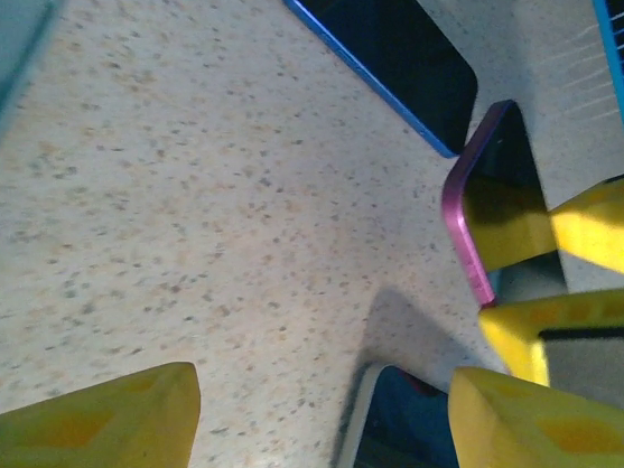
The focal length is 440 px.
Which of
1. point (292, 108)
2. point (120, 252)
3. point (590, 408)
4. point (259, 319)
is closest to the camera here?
point (590, 408)

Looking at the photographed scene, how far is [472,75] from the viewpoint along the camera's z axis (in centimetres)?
28.2

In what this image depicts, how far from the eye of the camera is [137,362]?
0.482ft

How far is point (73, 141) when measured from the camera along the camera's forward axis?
0.472 feet

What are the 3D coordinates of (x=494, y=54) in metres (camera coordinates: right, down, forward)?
(0.138, -0.136, 0.325)

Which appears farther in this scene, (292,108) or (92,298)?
(292,108)

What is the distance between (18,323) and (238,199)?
0.085m

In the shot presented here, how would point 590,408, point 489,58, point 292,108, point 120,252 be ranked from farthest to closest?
point 489,58 → point 292,108 → point 120,252 → point 590,408

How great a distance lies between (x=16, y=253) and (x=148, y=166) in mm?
50

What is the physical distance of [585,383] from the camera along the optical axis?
0.133m

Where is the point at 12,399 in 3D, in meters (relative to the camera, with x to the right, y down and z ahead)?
(-0.086, 0.048, 0.126)

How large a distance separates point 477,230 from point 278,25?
13.1 centimetres

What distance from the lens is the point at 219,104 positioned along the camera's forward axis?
0.586ft

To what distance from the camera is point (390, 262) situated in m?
0.226

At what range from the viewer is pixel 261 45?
195 mm

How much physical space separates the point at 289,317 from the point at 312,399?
3.7cm

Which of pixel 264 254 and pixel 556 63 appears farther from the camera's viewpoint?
pixel 556 63

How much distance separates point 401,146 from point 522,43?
0.660 ft

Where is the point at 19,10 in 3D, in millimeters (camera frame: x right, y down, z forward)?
(-94, -72, 139)

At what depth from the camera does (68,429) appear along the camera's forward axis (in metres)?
0.071

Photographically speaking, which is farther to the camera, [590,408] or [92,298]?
[92,298]

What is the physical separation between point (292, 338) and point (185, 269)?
0.055m

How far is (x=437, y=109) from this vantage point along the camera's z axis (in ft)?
0.836
